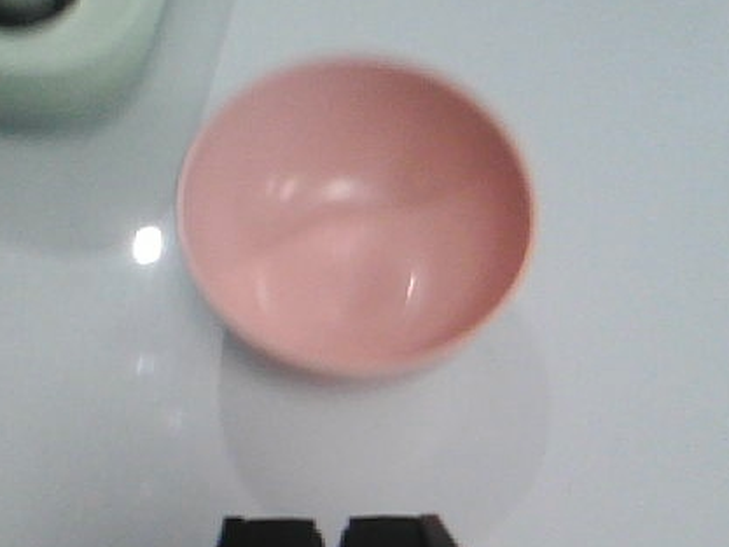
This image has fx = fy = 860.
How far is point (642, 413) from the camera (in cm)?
35.5
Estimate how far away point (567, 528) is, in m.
0.332
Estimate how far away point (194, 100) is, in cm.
41.9
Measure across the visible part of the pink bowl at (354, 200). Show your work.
Physical size ~ 12.9 cm
Edges: (236, 98), (471, 333)
Apparent size = sqrt((471 - 236)**2 + (333 - 98)**2) = 332 px
